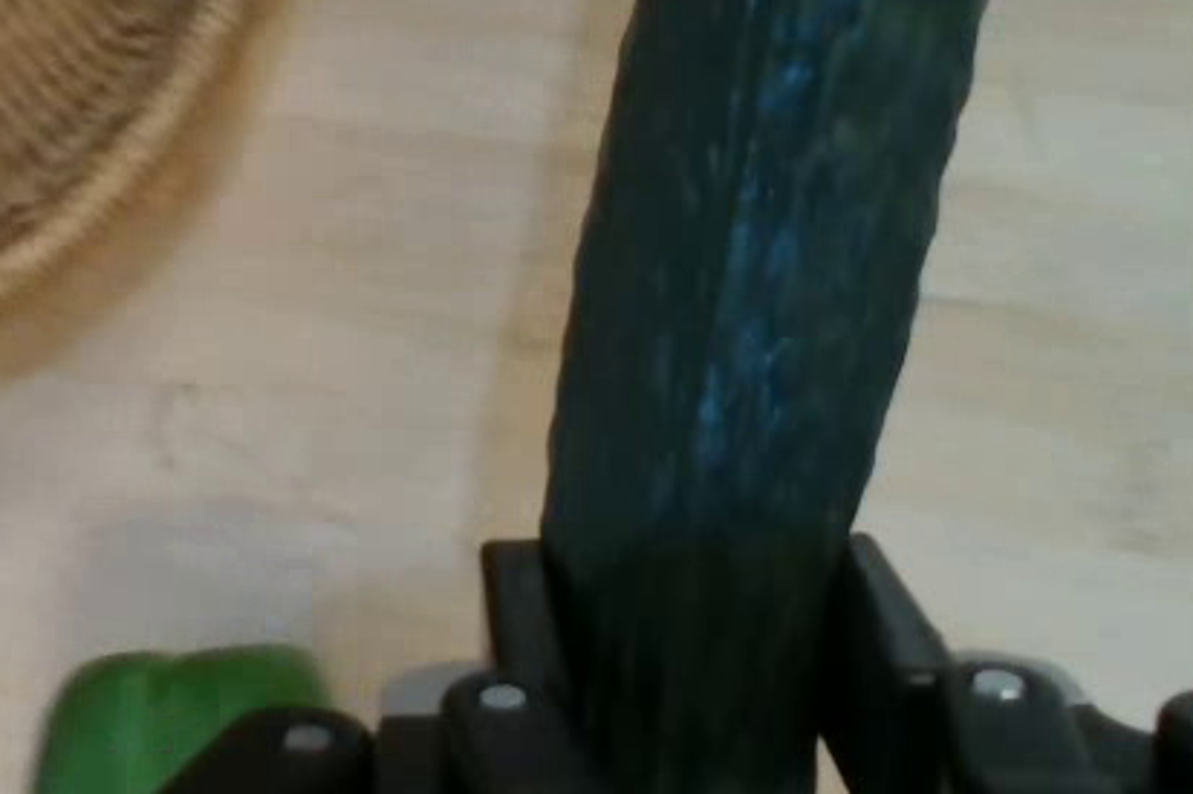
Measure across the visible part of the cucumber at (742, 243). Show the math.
True size: about 3.1 cm
Edges: (590, 210), (918, 282)
Size in pixels = sqrt((918 - 590)^2 + (282 - 210)^2) = 336 px
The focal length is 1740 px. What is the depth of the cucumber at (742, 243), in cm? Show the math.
Depth = focal length * true size / size in pixels = 1740 * 3.1 / 336 = 16.1 cm
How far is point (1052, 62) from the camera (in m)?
0.39
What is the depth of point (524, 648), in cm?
15.9
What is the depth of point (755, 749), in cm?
16.9
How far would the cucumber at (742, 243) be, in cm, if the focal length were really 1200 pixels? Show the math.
Depth = focal length * true size / size in pixels = 1200 * 3.1 / 336 = 11.1 cm
